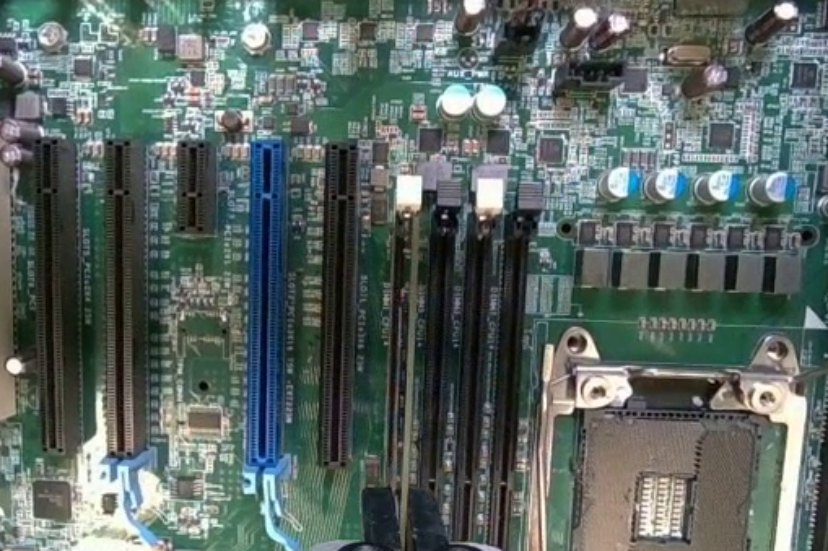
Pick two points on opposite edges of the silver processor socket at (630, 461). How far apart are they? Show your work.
True size: about 7.7 cm
Edges: (534, 453), (799, 477)
Size in the image = sqrt((799 - 534)^2 + (477 - 453)^2) = 266 px
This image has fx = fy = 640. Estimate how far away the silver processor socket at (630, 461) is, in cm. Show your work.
Depth = focal length * true size / size in the image = 640 * 7.7 / 266 = 18.5 cm
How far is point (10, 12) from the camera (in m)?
0.178
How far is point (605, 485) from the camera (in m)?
0.183
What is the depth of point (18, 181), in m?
0.181
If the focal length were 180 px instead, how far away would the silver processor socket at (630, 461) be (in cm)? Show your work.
Depth = focal length * true size / size in the image = 180 * 7.7 / 266 = 5.2 cm
